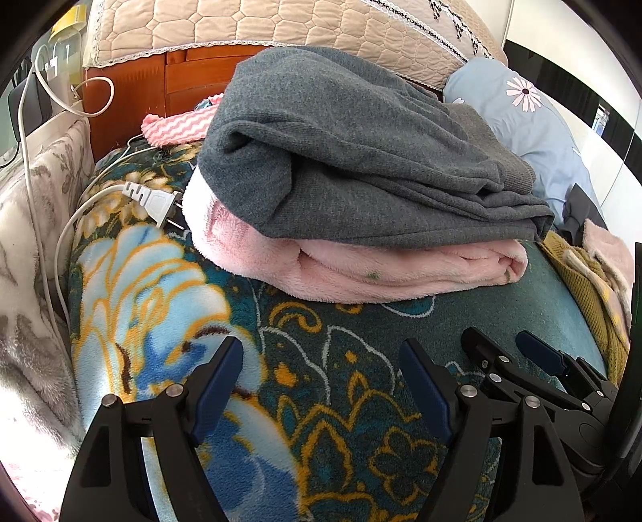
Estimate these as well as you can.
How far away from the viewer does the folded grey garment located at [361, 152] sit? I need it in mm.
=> Depth: 100 mm.
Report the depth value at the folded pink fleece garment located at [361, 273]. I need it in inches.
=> Estimated at 5.3 in.
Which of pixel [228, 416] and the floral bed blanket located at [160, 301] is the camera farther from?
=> The floral bed blanket located at [160, 301] is further.
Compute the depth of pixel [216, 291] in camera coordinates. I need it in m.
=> 0.136 m from the camera.
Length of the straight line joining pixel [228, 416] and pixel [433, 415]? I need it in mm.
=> I get 90 mm.
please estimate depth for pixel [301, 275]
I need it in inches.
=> I'd say 5.3 in.
